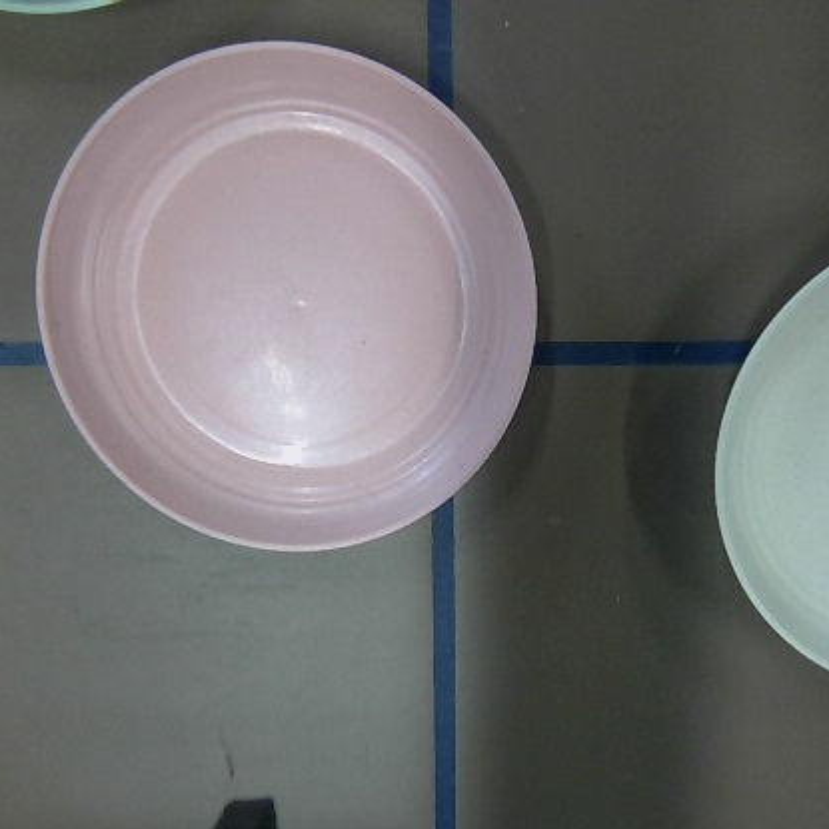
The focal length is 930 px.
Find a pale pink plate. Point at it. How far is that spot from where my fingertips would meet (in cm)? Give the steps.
Where the fingertips would meet: at (554, 815), depth ≈ 16.0 cm
Pale pink plate: at (288, 274), depth ≈ 39.2 cm
Forward = object depth - fingertip depth = 39.2 - 16.0 = 23.2 cm
Right of the fingertips ≈ -9.4 cm
Down from the fingertips ≈ -14.6 cm
Distance = sqrt(forward^2 + right^2 + down^2) = sqrt(23.2^2 + (-9.4)^2 + (-14.6)^2) = 29.0 cm
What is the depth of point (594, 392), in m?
0.41
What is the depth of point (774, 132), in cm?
38.1
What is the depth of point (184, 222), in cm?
38.5
